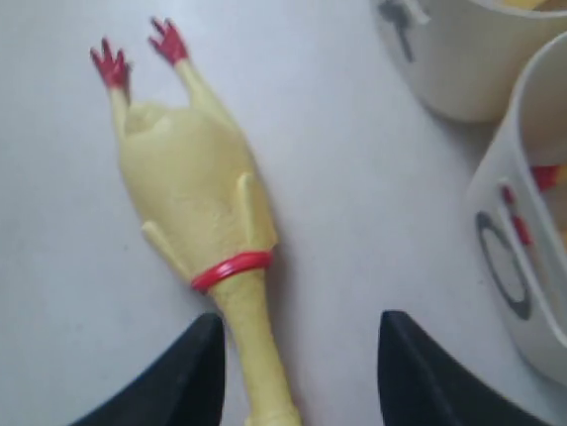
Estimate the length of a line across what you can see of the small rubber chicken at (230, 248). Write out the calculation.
Actual size: about 6.6 cm
Edges: (175, 269), (274, 232)
Size in the image = sqrt((274 - 175)^2 + (269 - 232)^2) = 106 px
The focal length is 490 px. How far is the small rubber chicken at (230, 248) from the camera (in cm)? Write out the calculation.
Depth = focal length * actual size / size in the image = 490 * 6.6 / 106 = 30.5 cm
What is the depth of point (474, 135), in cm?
36.3
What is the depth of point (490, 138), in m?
0.361
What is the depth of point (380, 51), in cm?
39.3
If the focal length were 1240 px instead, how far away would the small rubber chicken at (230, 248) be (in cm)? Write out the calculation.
Depth = focal length * actual size / size in the image = 1240 * 6.6 / 106 = 77.2 cm
